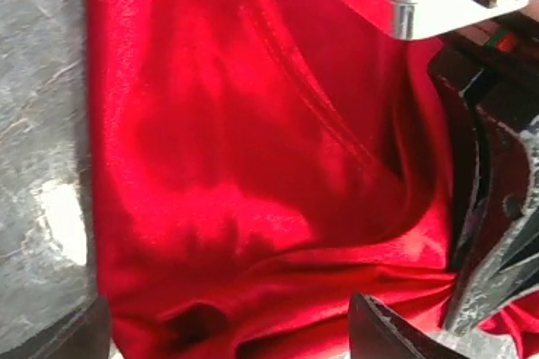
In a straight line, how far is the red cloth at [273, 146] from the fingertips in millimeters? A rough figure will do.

74 millimetres.

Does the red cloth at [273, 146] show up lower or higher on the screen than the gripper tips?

Higher.

